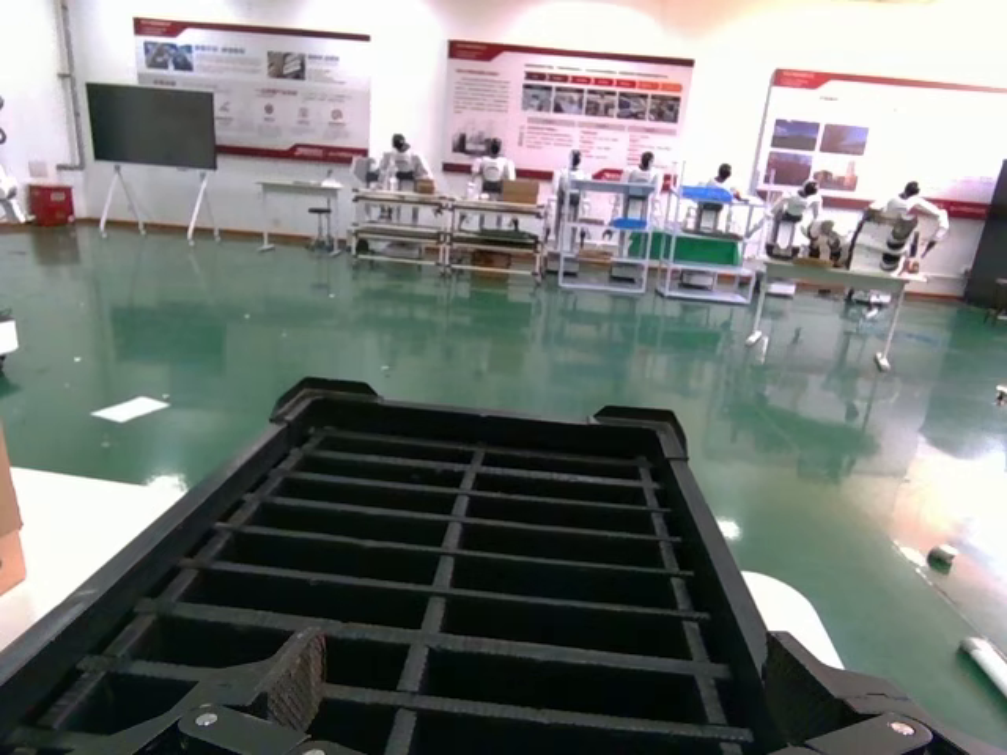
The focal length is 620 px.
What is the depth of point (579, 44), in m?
6.03
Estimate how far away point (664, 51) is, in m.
5.95
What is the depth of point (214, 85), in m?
6.40
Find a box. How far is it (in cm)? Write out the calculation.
Pixel: (51, 203)
Edges: (51, 184), (51, 225)
Apparent span = 225 - 184 = 41 px
True span ≈ 44.2 cm
Distance = focal length * true span / apparent span = 620 * 44.2 / 41 = 668.4 cm
